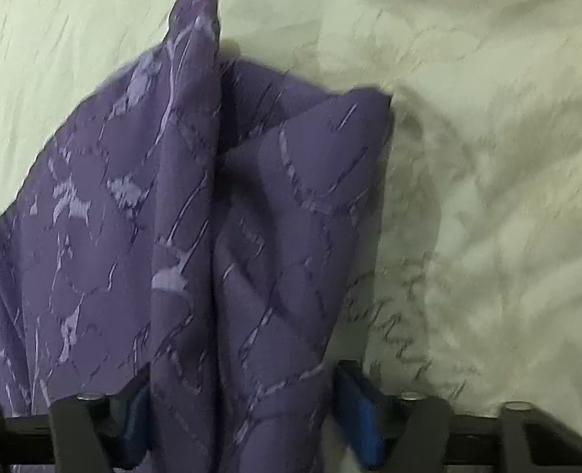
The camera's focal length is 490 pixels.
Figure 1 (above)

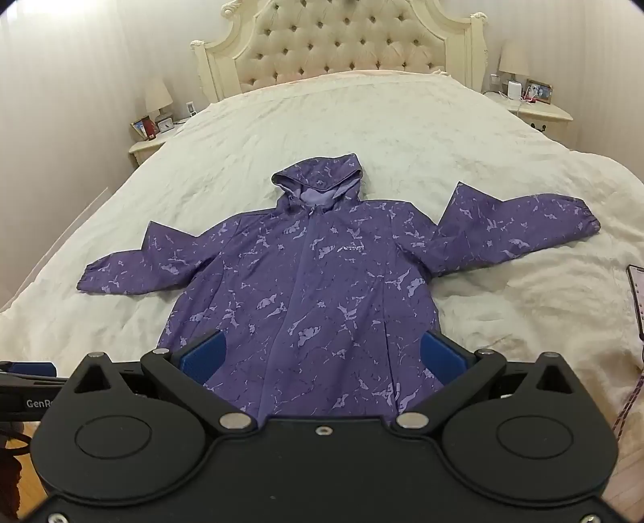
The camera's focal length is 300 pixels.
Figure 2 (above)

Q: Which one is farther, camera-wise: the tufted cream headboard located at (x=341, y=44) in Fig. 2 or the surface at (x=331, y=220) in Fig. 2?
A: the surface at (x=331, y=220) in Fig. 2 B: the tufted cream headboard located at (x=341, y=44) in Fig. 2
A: B
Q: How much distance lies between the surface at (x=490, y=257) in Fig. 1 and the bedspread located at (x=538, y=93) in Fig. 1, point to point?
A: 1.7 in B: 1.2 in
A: A
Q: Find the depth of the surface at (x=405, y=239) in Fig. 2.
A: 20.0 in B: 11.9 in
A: A
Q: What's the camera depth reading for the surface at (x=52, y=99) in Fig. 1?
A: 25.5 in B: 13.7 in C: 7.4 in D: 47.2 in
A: B
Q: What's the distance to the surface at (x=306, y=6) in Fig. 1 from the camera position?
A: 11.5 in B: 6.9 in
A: B
